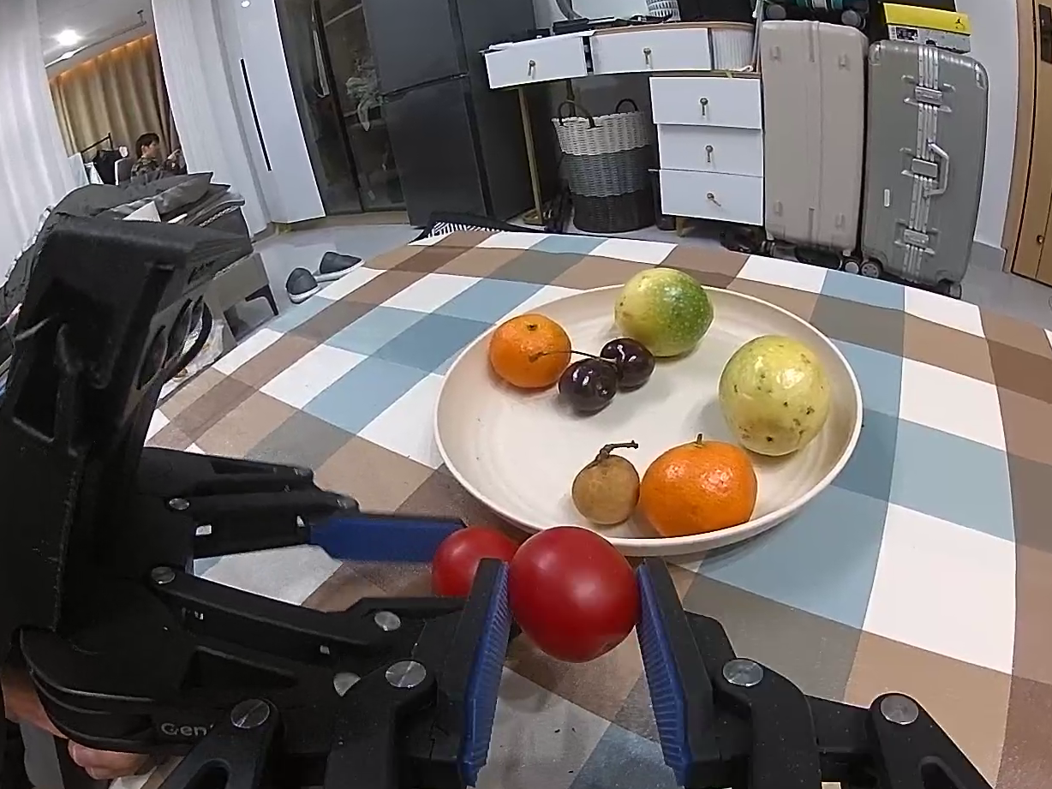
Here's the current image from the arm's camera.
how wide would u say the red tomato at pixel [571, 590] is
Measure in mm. 31 mm
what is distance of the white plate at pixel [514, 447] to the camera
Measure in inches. 9.7 in
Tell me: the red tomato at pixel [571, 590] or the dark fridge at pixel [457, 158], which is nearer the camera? The red tomato
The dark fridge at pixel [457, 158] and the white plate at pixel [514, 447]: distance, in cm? 196.2 cm
